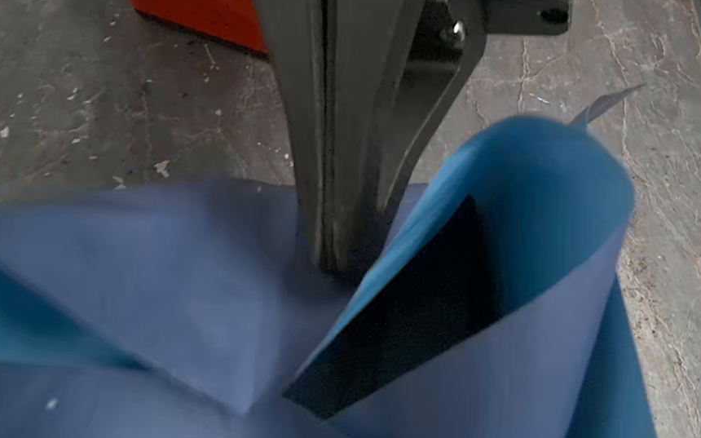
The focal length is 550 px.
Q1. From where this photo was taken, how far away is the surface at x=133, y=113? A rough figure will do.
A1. 36 centimetres

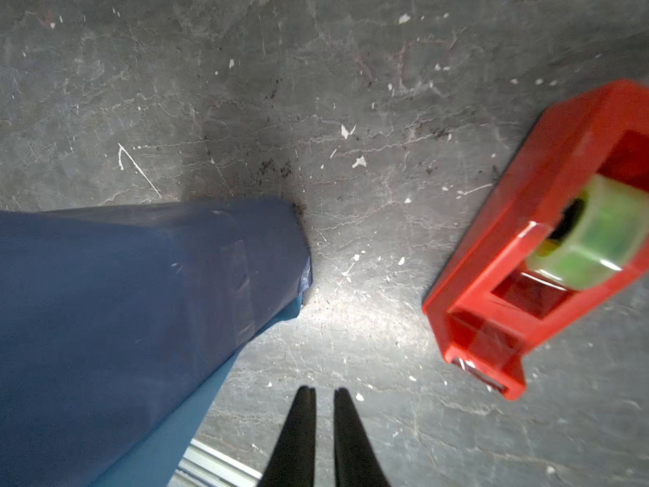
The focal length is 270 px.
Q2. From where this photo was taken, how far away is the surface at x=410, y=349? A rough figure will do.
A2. 24 centimetres

